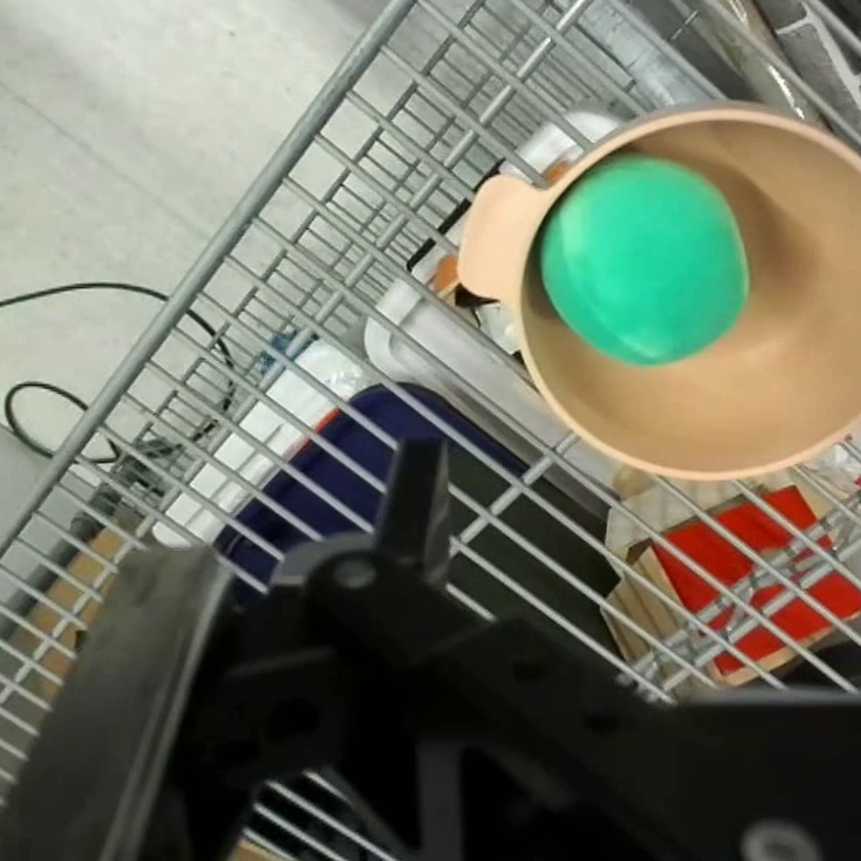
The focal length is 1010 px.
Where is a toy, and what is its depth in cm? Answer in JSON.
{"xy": [646, 261], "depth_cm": 26.9}
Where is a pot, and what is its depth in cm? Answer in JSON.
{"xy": [820, 311], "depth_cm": 28.9}
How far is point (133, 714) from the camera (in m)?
0.093
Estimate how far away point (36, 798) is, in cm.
8.4
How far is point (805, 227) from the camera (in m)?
0.288
